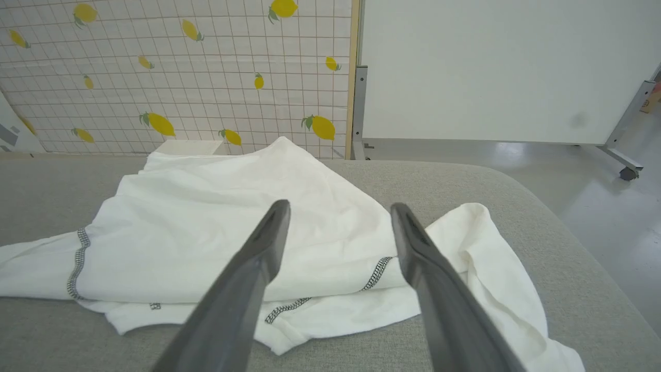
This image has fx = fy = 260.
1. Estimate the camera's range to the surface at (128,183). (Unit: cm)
approx. 31.9 cm
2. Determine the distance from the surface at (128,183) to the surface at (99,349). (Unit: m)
approx. 0.200 m
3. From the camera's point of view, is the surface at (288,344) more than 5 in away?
yes
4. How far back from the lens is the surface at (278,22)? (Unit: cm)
approx. 71.9 cm
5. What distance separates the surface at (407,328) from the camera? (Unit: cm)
approx. 20.7 cm
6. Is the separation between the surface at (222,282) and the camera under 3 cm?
no
